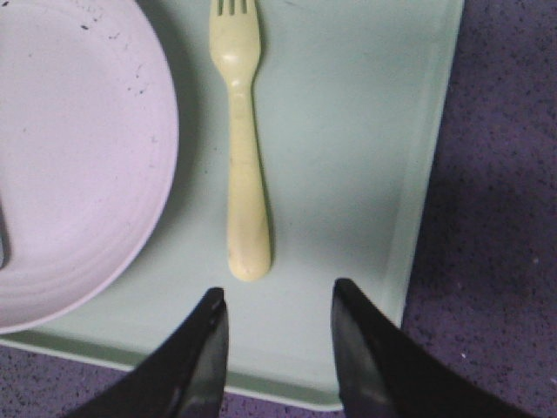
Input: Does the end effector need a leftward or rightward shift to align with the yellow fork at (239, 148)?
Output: left
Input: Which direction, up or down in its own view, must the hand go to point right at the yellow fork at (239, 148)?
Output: up
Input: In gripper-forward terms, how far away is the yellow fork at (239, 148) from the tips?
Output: 11.6 cm
